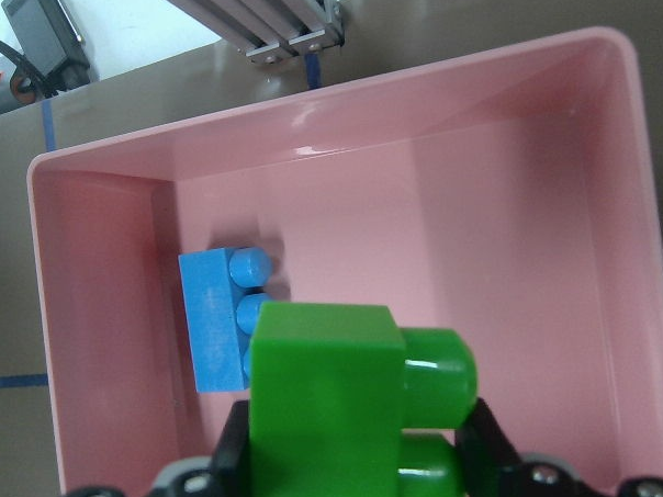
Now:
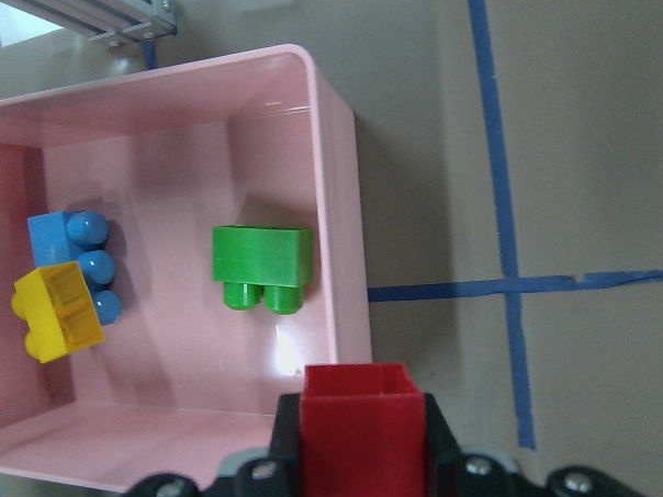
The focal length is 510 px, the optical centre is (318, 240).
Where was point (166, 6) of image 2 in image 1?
[336, 13]
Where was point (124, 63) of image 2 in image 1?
[277, 82]
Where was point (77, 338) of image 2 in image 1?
hidden
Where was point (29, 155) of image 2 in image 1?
[158, 190]
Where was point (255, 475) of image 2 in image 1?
on the gripper
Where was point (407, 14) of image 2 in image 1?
[640, 4]
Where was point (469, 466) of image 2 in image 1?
on the gripper
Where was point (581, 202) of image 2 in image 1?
out of view
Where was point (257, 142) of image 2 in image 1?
[452, 159]
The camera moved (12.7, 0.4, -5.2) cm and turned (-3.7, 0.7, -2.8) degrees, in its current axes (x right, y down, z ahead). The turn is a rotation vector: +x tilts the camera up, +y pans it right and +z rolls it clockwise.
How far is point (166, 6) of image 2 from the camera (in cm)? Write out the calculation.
Match in image 1: (336, 13)
Lens distortion: small
With the camera's turn undone = (336, 13) rotated by (3.7, -0.7, 2.8) degrees = (342, -26)
Parallax in x = 342 - 166 = 176 px
Pixels from centre = 342 - 318 = 24 px
Depth = (focal length × move right - pixels from centre × move ahead) / parallax = (510 × 12.7 - 24 × (-5.2)) / 176 = (6477 - (-124.8)) / 176 = 6601.8 / 176 = 37.5 cm
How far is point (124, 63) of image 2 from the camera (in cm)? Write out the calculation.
Match in image 1: (277, 82)
Lens distortion: small
With the camera's turn undone = (277, 82) rotated by (3.7, -0.7, 2.8) degrees = (278, 43)
Parallax in x = 278 - 124 = 154 px
Pixels from centre = 278 - 318 = -40 px
Depth = (focal length × move right - pixels from centre × move ahead) / parallax = (510 × 12.7 - (-40) × (-5.2)) / 154 = (6477 - 208) / 154 = 6269 / 154 = 40.7 cm
